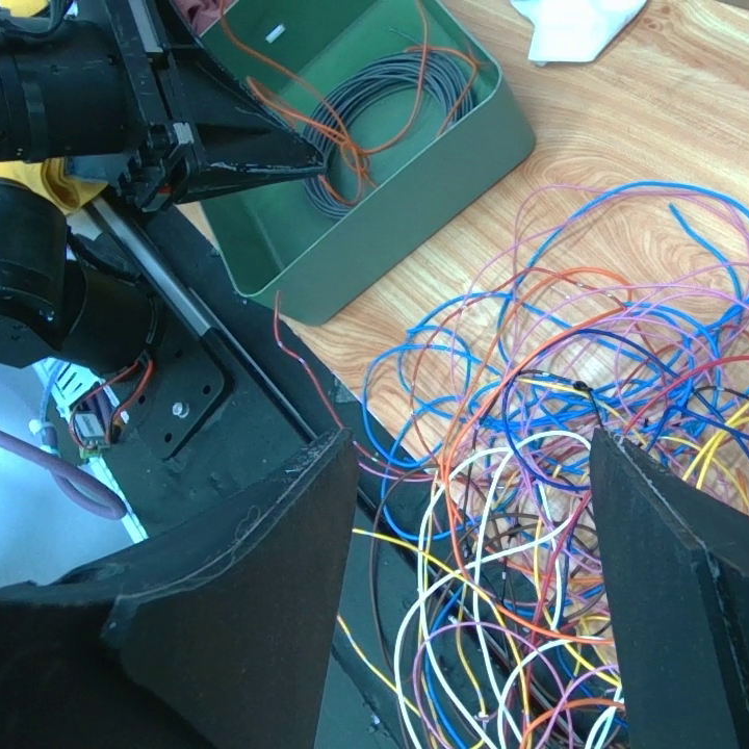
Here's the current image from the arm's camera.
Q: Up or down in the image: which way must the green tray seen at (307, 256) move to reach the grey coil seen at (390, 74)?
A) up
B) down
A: A
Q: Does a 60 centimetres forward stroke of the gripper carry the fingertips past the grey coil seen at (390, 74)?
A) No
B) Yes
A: B
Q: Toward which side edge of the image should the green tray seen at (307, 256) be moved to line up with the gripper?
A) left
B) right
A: B
